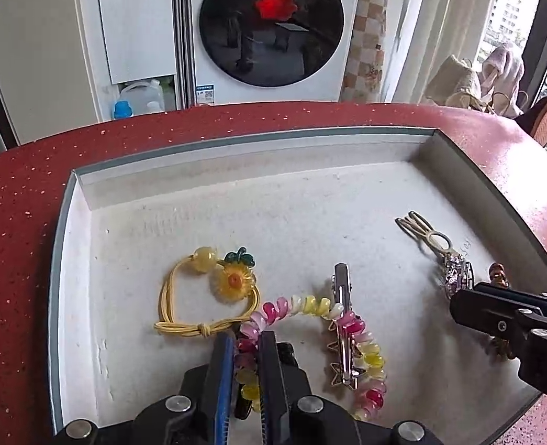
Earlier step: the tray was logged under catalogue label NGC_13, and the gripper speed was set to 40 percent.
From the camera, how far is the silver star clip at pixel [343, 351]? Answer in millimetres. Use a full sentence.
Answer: The camera sees the silver star clip at pixel [343, 351] at a depth of 137mm.
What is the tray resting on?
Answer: It is resting on a red speckled tabletop.
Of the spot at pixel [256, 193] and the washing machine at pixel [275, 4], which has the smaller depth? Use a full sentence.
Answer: Of the spot at pixel [256, 193] and the washing machine at pixel [275, 4], the one in front from the camera's view is the spot at pixel [256, 193].
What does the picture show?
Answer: A black gripper reaches into a white tray holding hair ties, a beaded loop and a silver clip, with a front-loading machine behind.
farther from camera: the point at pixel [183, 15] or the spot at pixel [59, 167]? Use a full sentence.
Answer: Of the point at pixel [183, 15] and the spot at pixel [59, 167], the camera is farther from the point at pixel [183, 15].
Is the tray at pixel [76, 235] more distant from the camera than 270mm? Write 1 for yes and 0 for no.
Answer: 0
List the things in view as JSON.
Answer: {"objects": ["white tray", "yellow hair tie with a flower charm", "pink and yellow beaded loop", "silver hair clip with stars", "beige hair tie with a silver charm", "black gripper", "red speckled table", "washing machine", "blue-capped bottle", "checked cloth"]}
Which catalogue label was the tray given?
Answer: The tray was given the label NGC_13.
